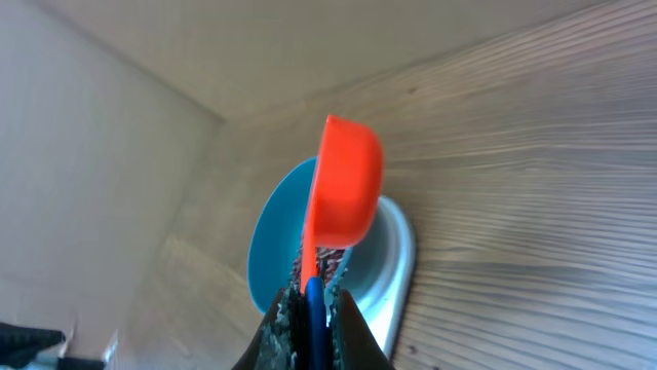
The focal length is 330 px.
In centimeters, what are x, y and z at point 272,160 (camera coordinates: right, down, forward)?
(-11.0, -4.6, 68.8)

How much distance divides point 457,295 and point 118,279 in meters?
0.999

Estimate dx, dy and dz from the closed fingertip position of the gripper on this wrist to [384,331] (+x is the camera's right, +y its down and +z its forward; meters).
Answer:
(0.055, 0.104, 0.217)

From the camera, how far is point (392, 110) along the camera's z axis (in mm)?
476

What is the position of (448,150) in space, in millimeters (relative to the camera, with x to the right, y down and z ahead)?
(138, -37, 376)

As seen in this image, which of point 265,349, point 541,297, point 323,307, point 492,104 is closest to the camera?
point 265,349

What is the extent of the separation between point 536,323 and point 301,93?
0.581 metres

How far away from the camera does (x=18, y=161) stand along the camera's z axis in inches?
32.16

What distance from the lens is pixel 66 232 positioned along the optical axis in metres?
0.887

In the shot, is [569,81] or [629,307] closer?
[629,307]

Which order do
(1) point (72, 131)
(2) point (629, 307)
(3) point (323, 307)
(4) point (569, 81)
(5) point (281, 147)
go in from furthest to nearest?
(1) point (72, 131) > (5) point (281, 147) > (4) point (569, 81) > (2) point (629, 307) > (3) point (323, 307)

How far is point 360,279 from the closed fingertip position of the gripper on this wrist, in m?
0.209

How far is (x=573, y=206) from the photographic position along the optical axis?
0.861ft

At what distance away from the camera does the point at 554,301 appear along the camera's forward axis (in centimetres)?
24.5

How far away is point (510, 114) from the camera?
337 mm

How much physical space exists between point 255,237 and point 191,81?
24.94 inches

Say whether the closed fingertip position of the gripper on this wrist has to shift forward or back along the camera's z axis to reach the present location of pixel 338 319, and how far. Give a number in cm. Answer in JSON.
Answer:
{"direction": "back", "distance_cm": 2.3}

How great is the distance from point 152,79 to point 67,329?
731 mm

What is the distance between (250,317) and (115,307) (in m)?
0.697

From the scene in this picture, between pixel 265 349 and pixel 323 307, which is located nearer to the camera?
pixel 265 349

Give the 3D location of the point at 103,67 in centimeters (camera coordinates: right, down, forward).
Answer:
(-59.7, -31.0, 88.5)

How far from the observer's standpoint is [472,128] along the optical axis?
364 millimetres

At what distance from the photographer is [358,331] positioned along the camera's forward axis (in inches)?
2.64

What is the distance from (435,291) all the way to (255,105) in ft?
2.228

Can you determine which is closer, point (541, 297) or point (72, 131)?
point (541, 297)

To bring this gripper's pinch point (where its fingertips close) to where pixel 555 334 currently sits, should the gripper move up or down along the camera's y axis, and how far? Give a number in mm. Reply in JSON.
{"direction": "down", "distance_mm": 73}

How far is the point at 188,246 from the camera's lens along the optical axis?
828 mm
